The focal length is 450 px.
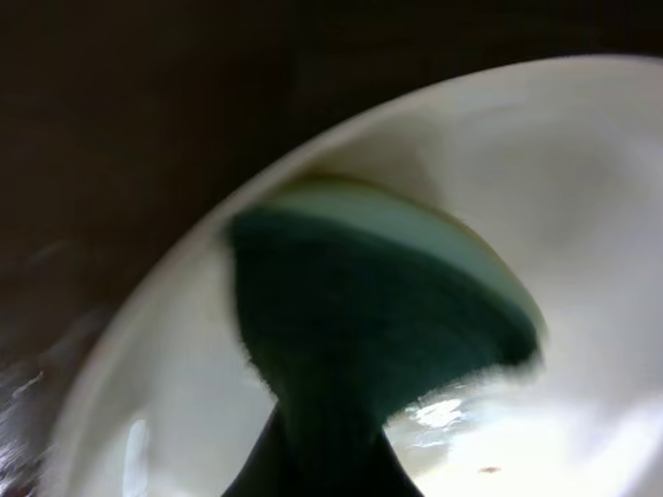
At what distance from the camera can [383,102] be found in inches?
3.37

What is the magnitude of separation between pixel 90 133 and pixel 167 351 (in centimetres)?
4.5

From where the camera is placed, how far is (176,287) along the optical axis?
0.290 feet

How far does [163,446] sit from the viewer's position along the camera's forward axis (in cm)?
10.0

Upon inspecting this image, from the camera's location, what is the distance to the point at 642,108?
9.9cm

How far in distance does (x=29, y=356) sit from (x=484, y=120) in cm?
10.2

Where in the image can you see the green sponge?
(368, 278)

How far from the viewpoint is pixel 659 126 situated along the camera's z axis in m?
0.102

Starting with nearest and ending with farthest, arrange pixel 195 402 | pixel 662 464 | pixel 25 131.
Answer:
pixel 25 131 < pixel 195 402 < pixel 662 464

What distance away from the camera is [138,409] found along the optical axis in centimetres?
9.6

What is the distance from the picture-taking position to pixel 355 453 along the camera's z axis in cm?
7.0

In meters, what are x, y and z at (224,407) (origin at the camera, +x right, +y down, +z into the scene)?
(-0.024, 0.036, 0.100)

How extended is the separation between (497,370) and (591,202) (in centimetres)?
4.7

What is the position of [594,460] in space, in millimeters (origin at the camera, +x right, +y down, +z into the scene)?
(80, 65, 136)

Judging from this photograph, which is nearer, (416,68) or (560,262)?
(416,68)

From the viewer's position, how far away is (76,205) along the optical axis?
0.080 m

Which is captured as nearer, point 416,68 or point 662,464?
point 416,68

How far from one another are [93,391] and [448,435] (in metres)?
0.086
